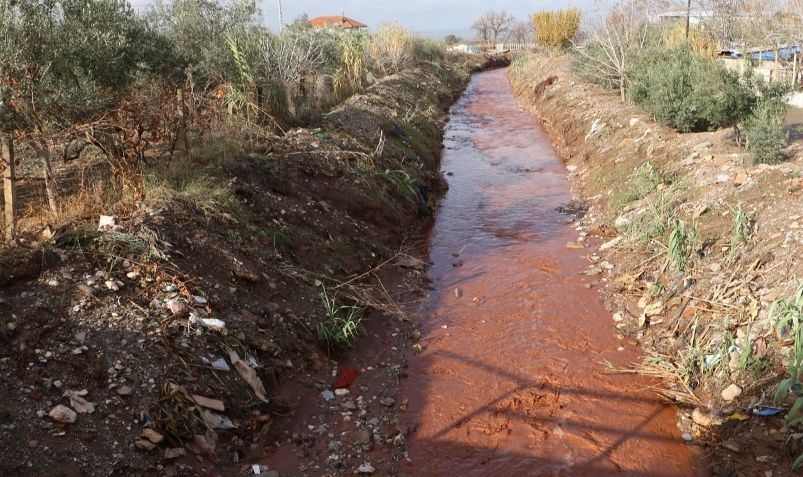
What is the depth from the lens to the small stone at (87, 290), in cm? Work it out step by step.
Opposite edges: (76, 285), (98, 293)
Actual size across the view ~ 20.9 cm
Size in pixels = sqrt((98 - 76)**2 + (293 - 285)**2) = 23 px
Focal length ~ 560 px
Depth = focal length * actual size / size in pixels = 560 * 20.9 / 23 = 508.9 cm
